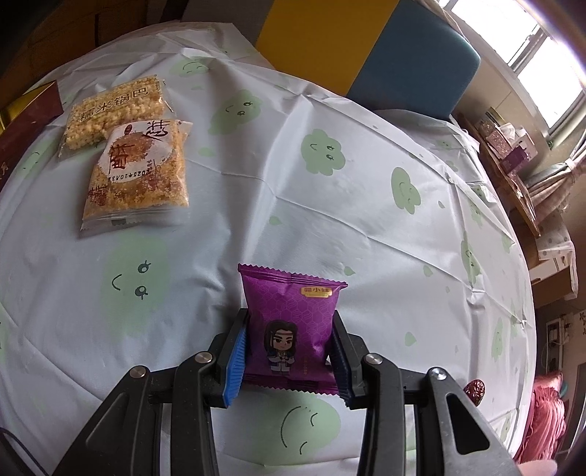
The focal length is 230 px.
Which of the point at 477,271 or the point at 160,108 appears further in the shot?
the point at 477,271

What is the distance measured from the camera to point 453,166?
44.6 cm

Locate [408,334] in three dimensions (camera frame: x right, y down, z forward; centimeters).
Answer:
(9.0, 6.0, 14.4)

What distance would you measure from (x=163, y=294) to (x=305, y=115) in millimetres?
215

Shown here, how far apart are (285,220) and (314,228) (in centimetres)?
2.0

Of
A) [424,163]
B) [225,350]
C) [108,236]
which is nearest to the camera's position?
[225,350]

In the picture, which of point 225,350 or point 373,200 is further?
point 373,200

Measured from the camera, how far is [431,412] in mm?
50

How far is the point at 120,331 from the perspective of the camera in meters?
0.09

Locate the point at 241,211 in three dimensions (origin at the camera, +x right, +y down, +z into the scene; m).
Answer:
(-0.030, -0.027, 0.140)

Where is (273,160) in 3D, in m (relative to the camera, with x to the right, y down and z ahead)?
(-0.012, -0.072, 0.163)

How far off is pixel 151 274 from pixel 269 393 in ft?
0.30

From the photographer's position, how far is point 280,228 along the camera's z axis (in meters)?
0.14

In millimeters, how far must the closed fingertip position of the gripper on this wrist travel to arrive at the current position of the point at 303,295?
32

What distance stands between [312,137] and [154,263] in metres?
0.18

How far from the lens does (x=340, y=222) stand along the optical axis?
0.536ft

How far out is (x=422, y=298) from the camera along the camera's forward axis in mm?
161

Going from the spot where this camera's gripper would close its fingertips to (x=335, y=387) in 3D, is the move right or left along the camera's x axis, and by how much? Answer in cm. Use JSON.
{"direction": "right", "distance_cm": 2.2}

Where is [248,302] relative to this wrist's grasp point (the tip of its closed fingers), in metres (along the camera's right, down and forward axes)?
(-0.021, -0.013, -0.021)

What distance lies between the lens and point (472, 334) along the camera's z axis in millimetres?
166

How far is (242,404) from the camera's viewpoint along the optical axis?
0.10 metres

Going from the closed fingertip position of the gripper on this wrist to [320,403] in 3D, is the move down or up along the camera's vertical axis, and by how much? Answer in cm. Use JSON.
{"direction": "down", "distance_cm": 4.7}

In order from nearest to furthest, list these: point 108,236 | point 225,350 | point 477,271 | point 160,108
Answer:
1. point 225,350
2. point 108,236
3. point 160,108
4. point 477,271

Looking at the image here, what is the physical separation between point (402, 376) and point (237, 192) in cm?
14.1

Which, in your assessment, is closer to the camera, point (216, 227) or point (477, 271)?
point (216, 227)

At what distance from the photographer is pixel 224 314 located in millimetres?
113

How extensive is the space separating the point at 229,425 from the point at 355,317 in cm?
10.0
